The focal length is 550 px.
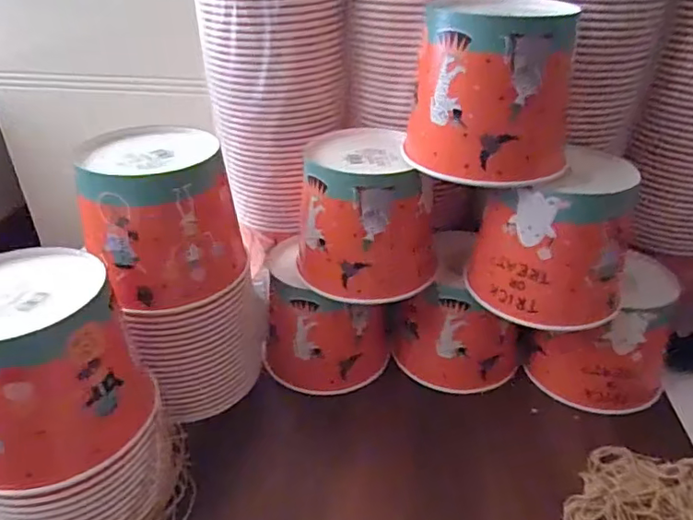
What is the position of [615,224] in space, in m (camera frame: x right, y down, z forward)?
(0.244, -0.032, 0.495)

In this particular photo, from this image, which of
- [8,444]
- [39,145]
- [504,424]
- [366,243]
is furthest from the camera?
[39,145]

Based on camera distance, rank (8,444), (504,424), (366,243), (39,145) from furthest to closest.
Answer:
(39,145) > (504,424) > (366,243) > (8,444)

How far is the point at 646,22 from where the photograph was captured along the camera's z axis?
0.52m

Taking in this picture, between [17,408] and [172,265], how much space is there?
6.93 inches

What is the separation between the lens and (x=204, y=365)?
59.3 centimetres

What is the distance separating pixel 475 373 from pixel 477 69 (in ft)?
1.16

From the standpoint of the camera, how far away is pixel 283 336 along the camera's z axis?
2.136 ft

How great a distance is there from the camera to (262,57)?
589 mm

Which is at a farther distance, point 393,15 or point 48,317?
point 393,15

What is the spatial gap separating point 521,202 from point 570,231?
2.00 inches

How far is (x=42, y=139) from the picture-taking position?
3.196ft

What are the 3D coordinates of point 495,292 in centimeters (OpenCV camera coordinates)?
(14.9, 3.3, 54.7)

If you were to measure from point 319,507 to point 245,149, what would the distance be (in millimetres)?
403

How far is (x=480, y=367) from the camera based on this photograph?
2.109ft

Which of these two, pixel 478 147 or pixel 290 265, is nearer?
pixel 478 147

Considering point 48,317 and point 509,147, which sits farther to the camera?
point 509,147

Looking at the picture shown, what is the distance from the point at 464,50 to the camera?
446 mm

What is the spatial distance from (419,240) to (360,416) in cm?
21.0

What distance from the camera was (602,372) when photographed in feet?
1.94

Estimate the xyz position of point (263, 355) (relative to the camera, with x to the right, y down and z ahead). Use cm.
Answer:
(-10.5, 12.0, 69.6)

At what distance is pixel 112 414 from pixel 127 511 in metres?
0.10

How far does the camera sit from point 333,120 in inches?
25.75
